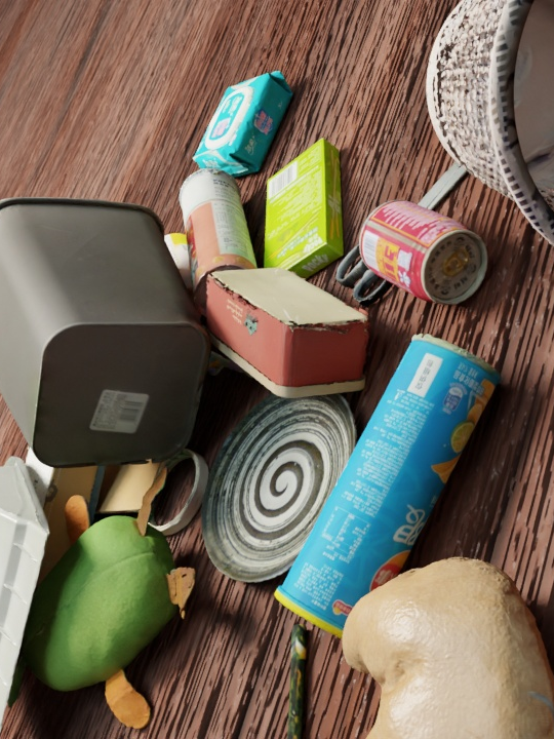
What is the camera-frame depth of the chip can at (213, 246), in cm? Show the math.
Edge pixels: (210, 169), (200, 307)
Physical size parallel to the image plane ≈ 14.5 cm
Apparent size = √((210 − 200)² + (307 − 169)²) = 138 px
Focal length ≈ 940 px
Depth = focal length × physical size ÷ apparent size = 940 × 14.5 ÷ 138 = 98.8 cm
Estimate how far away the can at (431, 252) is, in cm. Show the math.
Edge pixels: (363, 222), (482, 282)
Physical size parallel to the image plane ≈ 10.6 cm
Apparent size = √((482 − 363)² + (282 − 222)²) = 133 px
Depth = focal length × physical size ÷ apparent size = 940 × 10.6 ÷ 133 = 74.9 cm
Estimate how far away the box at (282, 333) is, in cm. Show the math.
Edge pixels: (207, 327), (369, 327)
Physical size parallel to the image plane ≈ 14.0 cm
Apparent size = 369 − 207 = 162 px
Depth = focal length × physical size ÷ apparent size = 940 × 14.0 ÷ 162 = 81.2 cm
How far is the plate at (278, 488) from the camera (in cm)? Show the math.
Edge pixels: (331, 395), (234, 580)
Physical size parallel to the image plane ≈ 17.5 cm
Apparent size = √((331 − 234)² + (580 − 395)²) = 209 px
Depth = focal length × physical size ÷ apparent size = 940 × 17.5 ÷ 209 = 78.7 cm
